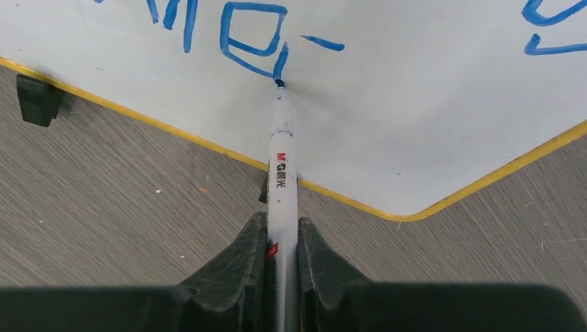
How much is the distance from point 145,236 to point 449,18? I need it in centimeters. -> That's roughly 22.0 centimeters.
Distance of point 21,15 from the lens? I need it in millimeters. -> It's roughly 162 millimeters from the lens.
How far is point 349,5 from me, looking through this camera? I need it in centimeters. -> I'd estimate 12.1 centimeters.
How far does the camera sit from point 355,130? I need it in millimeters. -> Approximately 174 millimeters.
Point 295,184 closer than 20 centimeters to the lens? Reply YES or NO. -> YES
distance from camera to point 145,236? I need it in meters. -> I'd say 0.250 meters.
